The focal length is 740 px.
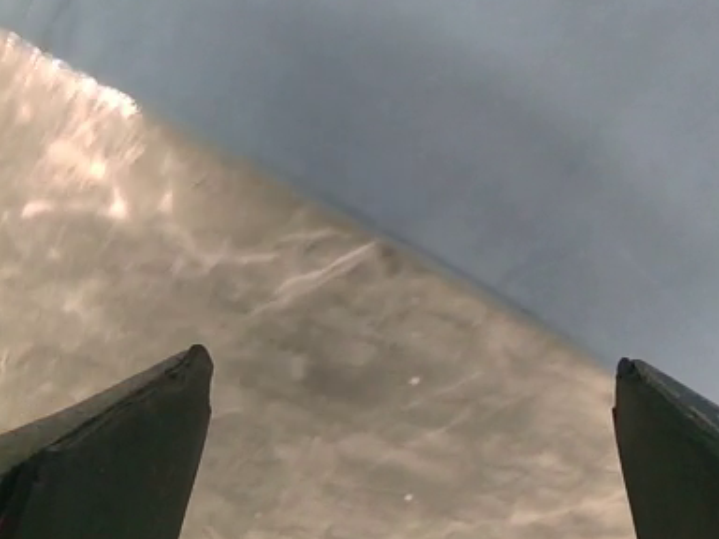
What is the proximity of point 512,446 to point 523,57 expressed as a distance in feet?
0.40

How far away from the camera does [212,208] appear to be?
0.19 m

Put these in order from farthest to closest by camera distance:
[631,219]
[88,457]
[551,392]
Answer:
[551,392]
[631,219]
[88,457]

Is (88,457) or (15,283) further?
(15,283)

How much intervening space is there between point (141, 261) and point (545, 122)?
0.362 feet

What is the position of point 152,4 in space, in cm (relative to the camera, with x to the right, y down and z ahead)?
(-4.6, -5.9, 17.0)

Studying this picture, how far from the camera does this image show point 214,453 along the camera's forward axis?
0.22m

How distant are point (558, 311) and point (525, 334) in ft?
0.04

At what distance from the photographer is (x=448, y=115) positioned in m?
0.18

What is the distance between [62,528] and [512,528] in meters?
0.18

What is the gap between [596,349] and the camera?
0.715 ft

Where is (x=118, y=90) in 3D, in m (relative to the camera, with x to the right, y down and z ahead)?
(-0.055, -0.041, 0.177)

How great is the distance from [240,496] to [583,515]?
0.12m

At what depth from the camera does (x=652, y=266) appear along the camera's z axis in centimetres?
20.8

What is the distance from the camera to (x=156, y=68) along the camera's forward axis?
0.18 metres

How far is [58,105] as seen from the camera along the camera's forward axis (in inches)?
7.00

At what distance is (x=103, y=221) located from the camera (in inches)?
7.47

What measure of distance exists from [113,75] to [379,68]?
0.06 m

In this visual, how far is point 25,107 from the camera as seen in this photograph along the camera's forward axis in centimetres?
17.8

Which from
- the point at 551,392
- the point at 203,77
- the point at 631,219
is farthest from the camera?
the point at 551,392

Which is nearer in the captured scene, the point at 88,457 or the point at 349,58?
the point at 88,457

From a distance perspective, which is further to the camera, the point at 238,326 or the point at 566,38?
the point at 238,326

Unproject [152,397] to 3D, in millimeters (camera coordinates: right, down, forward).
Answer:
(-34, 21, 124)
